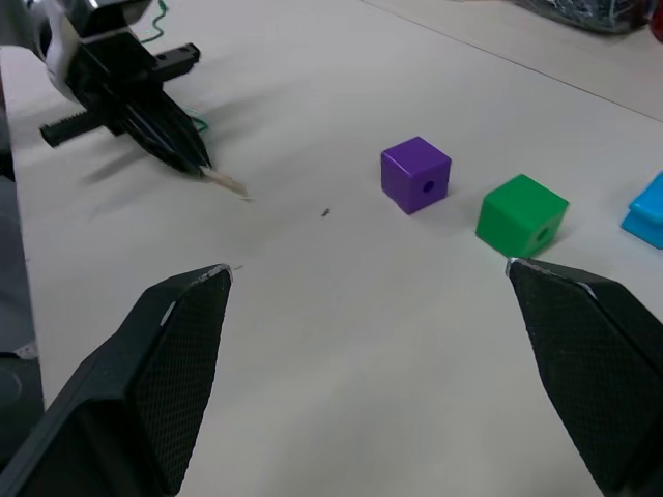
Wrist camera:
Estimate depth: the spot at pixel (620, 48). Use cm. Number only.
33.0
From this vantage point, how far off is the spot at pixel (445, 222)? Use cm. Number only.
22.5
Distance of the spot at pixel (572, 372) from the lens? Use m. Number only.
0.076
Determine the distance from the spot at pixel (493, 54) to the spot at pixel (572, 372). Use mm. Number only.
348
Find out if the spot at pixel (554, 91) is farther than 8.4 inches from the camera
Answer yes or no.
Yes
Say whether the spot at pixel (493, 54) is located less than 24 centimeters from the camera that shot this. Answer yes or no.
No
